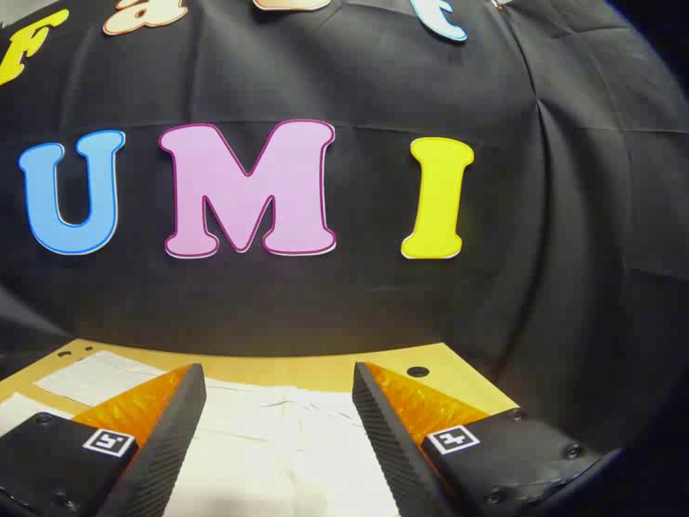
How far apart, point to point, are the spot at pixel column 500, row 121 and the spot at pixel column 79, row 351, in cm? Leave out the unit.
134.6
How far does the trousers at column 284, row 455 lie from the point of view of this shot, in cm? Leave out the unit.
35.1
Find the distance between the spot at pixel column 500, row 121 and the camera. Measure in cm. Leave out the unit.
66.7
